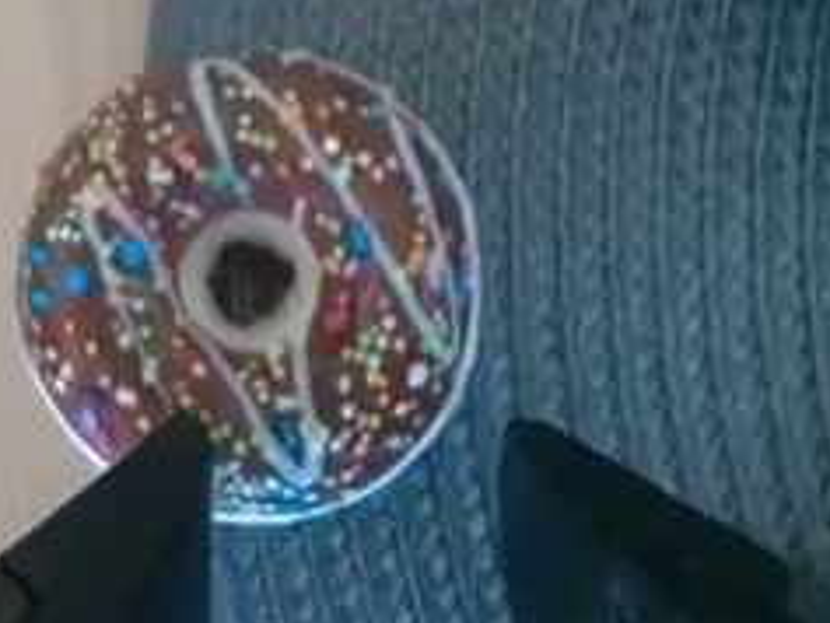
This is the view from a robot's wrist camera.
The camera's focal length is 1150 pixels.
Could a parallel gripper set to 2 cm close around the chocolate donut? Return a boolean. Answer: False
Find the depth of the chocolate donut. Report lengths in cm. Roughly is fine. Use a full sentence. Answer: From where the picture was taken, the chocolate donut is about 11 cm away.
